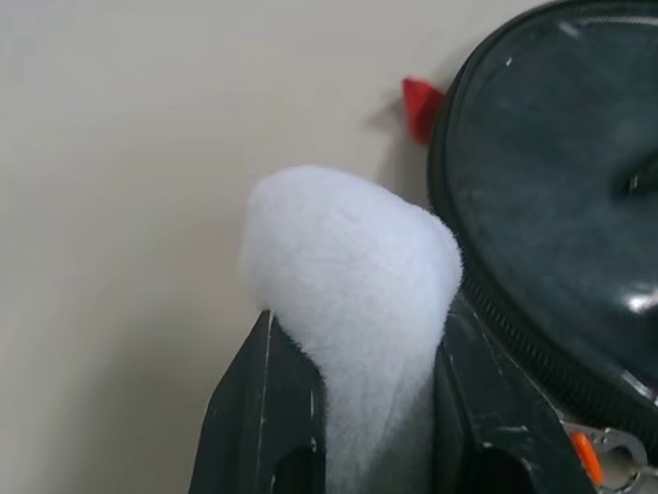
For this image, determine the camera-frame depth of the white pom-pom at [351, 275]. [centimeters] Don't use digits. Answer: seven centimetres
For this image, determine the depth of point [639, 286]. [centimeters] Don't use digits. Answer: fifteen centimetres
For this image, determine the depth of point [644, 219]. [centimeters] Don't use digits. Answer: sixteen centimetres
